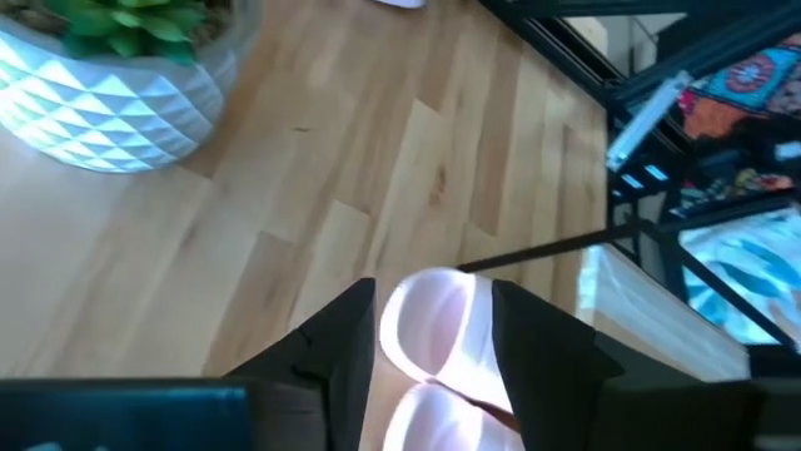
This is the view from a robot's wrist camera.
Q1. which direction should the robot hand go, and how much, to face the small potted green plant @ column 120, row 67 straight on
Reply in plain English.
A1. Move 12.2 centimetres to the left and 6.1 centimetres up to align with the small potted green plant @ column 120, row 67.

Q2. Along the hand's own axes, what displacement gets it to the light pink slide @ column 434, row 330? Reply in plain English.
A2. The TCP reaches the light pink slide @ column 434, row 330 after a tool-frame translation of 1.6 centimetres to the right, 14.1 centimetres down and 19.5 centimetres forward.

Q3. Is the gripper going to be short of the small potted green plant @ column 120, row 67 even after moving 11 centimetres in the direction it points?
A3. no

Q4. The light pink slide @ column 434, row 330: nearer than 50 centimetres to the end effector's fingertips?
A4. yes

